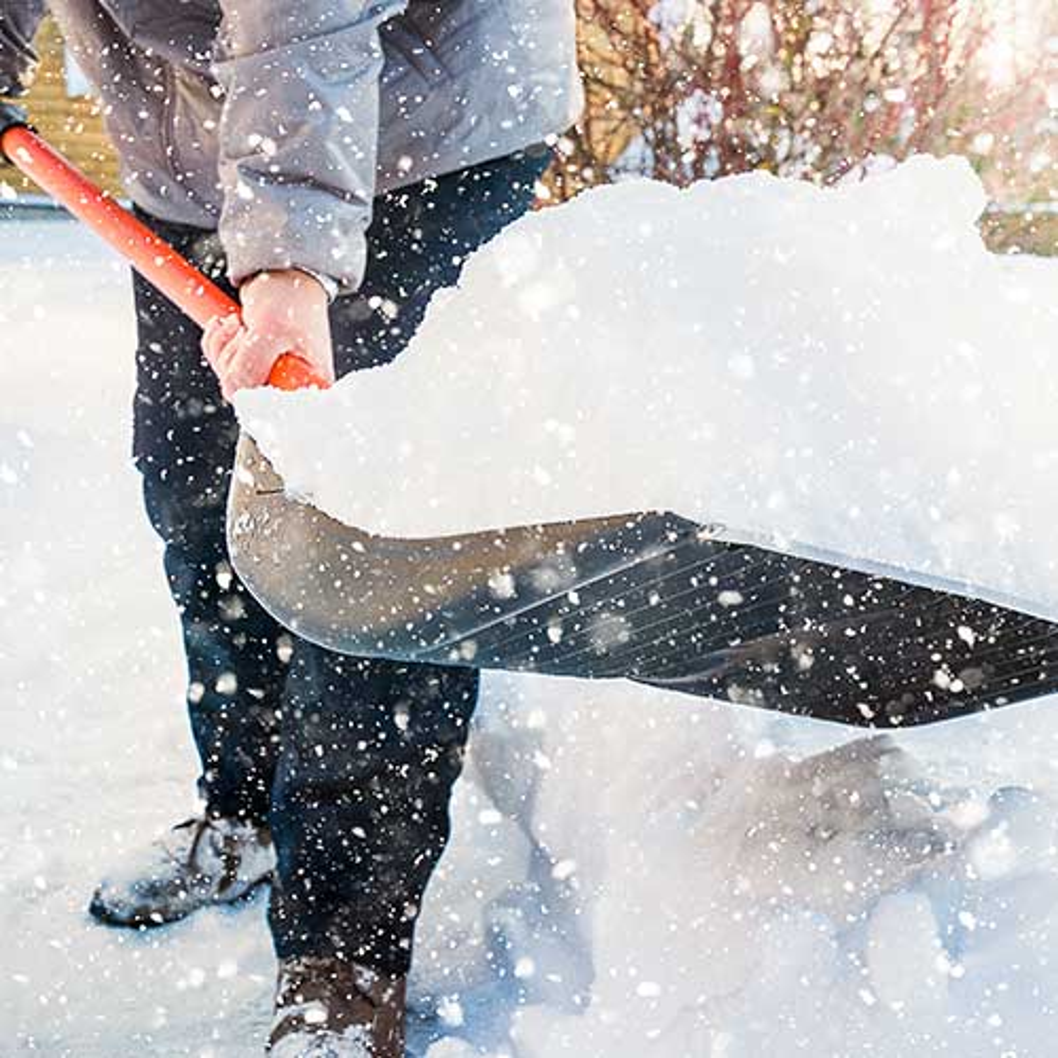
**Verify: width of the snow boot seen at <187, 872> > 5 cm? Yes or no?**
Yes

**How far off is the dark pants seen at <288, 688> from whoever took this picture in centimeters? Digits only.**
243

**Compute the depth of the snow boot seen at <187, 872> in camera coordinates. Use centimeters. Digits only.**
277

